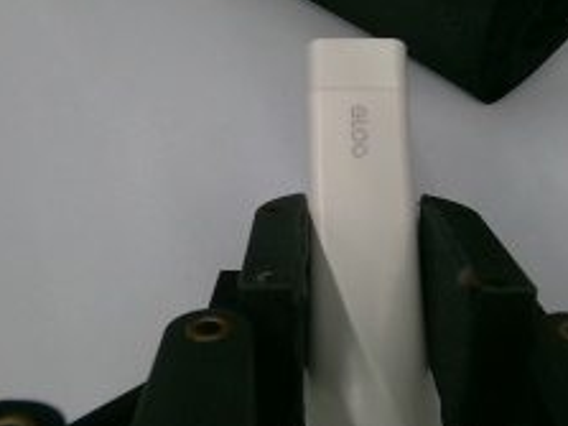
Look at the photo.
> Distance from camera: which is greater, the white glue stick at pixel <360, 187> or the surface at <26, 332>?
surface at <26, 332>
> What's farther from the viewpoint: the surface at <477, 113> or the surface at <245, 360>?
surface at <477, 113>
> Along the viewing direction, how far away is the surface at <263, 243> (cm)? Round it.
9
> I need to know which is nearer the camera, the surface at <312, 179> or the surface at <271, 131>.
surface at <312, 179>
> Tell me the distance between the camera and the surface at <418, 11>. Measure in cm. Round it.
17
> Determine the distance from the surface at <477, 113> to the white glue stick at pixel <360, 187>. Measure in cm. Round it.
10
